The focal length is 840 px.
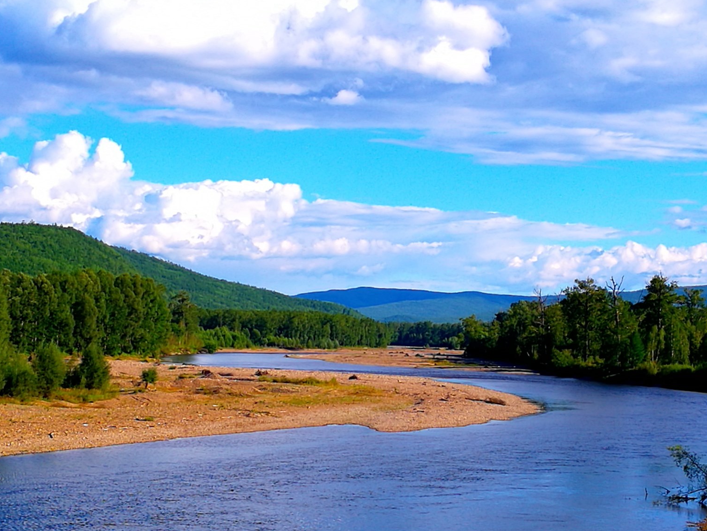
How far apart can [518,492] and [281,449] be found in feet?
49.1

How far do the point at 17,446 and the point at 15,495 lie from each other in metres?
11.4

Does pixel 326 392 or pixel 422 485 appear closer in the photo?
pixel 422 485

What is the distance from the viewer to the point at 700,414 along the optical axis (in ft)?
212

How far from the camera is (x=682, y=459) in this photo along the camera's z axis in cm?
4004

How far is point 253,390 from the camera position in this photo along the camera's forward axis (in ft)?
245

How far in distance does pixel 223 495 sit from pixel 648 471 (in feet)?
64.0

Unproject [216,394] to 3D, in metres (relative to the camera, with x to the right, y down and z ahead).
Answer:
(-11.26, 10.66, 69.31)

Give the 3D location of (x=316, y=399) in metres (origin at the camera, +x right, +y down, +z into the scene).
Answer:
(-3.12, 11.24, 70.08)

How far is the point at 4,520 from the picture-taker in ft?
90.4

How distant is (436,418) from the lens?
195 ft

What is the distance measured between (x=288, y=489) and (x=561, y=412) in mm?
37492

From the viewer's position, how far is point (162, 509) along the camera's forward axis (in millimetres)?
29374

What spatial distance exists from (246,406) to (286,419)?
6.86m

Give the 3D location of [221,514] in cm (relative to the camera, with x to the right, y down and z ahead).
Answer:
(-456, 859, 2883)

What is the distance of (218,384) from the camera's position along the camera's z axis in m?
78.2

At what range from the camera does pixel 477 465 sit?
130 ft

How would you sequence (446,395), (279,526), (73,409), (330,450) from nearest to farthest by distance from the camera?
1. (279,526)
2. (330,450)
3. (73,409)
4. (446,395)

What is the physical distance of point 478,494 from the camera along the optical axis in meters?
32.5

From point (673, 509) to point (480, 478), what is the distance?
8.60 m

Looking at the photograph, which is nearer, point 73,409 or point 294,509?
point 294,509

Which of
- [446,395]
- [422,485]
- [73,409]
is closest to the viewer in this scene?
[422,485]
